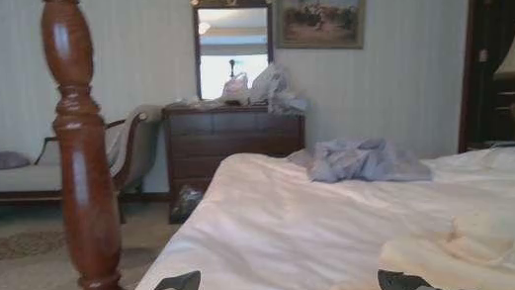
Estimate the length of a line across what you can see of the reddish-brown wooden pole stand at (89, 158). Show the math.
True span ≈ 7.3 cm
Opposite edges: (62, 162), (105, 156)
Span in pixels = sqrt((105 - 62)^2 + (162 - 156)^2) = 43 px
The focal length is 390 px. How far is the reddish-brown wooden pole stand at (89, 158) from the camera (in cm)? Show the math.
Depth = focal length * true span / span in pixels = 390 * 7.3 / 43 = 66.2 cm
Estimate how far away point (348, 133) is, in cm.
375.3
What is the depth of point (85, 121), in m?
0.671
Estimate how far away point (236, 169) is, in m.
1.453
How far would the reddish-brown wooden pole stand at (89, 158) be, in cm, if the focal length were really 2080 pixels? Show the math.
Depth = focal length * true span / span in pixels = 2080 * 7.3 / 43 = 353.1 cm
